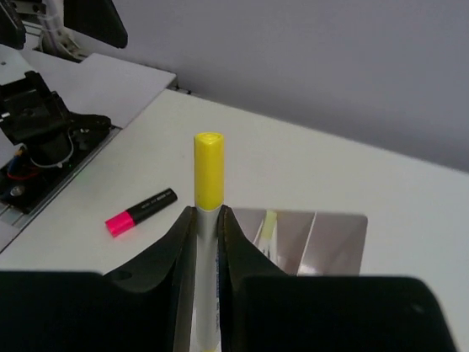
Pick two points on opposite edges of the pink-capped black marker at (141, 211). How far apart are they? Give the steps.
True size ~ 10.5 cm
Opposite edges: (108, 230), (175, 193)
Size in the image = sqrt((175 - 108)**2 + (230 - 193)**2) = 77 px
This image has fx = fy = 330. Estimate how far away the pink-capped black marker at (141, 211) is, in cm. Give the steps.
Distance from the camera = focal length * true size / size in the image = 330 * 10.5 / 77 = 45.0 cm
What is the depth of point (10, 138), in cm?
43.2
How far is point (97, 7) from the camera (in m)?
0.270
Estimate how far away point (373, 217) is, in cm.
47.2
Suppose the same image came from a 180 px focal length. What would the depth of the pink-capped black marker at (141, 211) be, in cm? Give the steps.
Distance from the camera = focal length * true size / size in the image = 180 * 10.5 / 77 = 24.5 cm
